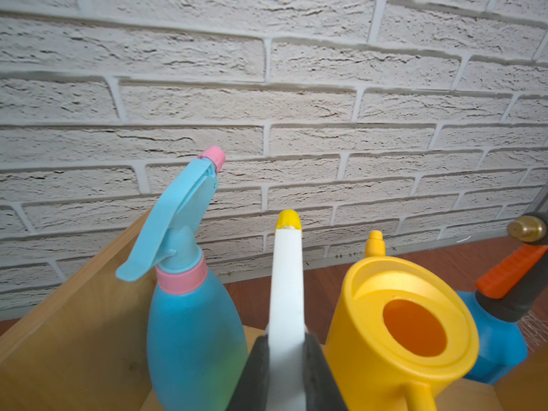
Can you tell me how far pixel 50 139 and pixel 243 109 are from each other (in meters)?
0.221

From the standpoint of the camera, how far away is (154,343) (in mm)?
162

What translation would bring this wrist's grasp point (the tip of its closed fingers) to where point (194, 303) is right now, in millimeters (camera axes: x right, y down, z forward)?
(-58, 8, 60)

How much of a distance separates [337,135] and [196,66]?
0.207 meters

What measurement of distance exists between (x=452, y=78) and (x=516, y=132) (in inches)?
8.56

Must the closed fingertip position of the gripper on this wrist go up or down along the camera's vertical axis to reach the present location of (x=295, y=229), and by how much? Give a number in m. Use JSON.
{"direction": "up", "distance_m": 0.042}

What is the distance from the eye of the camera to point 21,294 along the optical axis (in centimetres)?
38.4

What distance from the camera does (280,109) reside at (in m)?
0.314

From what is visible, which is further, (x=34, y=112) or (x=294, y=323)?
(x=34, y=112)

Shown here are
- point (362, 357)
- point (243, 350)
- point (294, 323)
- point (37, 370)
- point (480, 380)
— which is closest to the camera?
point (294, 323)

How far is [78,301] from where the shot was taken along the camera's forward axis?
13.8cm

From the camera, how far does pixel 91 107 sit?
0.275m

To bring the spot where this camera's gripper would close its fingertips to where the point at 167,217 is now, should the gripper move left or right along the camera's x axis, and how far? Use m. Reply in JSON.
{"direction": "left", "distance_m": 0.063}

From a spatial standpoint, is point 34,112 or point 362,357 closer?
point 362,357

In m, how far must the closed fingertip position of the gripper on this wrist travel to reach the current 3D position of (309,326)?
0.292

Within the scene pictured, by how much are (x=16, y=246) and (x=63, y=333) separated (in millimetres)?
324

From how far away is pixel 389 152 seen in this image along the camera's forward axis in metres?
0.386

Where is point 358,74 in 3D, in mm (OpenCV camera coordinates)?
(115, -165, 310)

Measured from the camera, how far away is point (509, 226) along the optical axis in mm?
175

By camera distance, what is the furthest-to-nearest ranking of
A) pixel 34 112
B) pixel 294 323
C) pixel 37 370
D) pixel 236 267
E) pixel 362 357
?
pixel 236 267 → pixel 34 112 → pixel 362 357 → pixel 37 370 → pixel 294 323

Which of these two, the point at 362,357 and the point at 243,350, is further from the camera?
the point at 243,350

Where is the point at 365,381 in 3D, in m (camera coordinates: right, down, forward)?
(0.064, 0.114, 0.153)

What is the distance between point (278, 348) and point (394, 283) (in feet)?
0.447

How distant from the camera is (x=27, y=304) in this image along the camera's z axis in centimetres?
39.6

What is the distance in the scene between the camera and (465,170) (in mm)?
446

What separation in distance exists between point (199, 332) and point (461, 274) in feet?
1.657

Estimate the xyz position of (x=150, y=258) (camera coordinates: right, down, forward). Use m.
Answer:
(-0.062, 0.025, 0.120)
